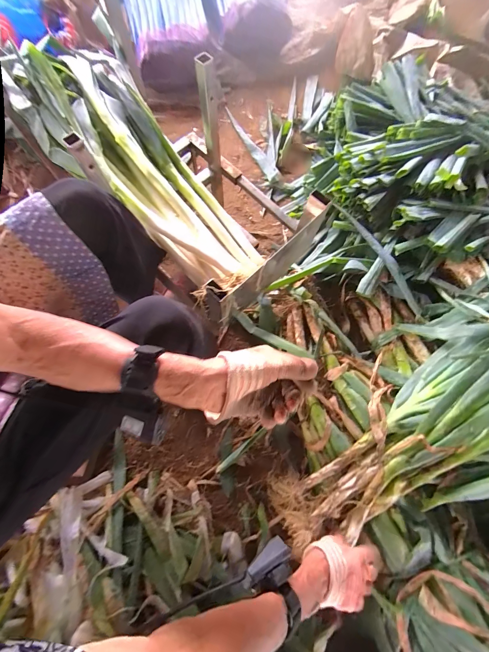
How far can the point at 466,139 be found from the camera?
0.735 m

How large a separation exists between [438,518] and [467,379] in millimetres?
284

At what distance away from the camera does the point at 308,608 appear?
1.239ft

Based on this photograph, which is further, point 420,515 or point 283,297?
point 283,297

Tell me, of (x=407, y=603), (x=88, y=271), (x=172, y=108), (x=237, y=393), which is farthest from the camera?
(x=172, y=108)

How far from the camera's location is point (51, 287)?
1.339 feet

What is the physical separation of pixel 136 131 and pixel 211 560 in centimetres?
101.5

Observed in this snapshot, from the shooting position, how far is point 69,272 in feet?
1.382

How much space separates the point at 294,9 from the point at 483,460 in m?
1.859

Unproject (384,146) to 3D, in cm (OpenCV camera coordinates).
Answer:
(38.8, -49.7, 76.3)

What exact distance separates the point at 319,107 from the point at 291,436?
3.653 feet

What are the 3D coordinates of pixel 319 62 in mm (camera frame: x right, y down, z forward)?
(286, -1007, 1052)

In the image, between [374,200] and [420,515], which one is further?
[374,200]

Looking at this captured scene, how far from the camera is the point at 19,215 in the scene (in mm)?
372

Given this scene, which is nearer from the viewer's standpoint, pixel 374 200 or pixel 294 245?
pixel 294 245

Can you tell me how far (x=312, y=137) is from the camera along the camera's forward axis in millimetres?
966

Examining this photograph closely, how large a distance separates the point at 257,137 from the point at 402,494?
1157 millimetres

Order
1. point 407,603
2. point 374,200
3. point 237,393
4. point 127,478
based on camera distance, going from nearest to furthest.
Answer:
point 237,393 → point 407,603 → point 127,478 → point 374,200

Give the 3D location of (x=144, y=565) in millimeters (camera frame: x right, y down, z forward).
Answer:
(-208, 498, 573)

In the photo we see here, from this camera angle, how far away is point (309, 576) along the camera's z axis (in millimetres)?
395

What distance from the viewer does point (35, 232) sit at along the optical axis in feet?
1.225

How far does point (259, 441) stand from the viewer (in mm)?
696

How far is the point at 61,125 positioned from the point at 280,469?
90.8 centimetres
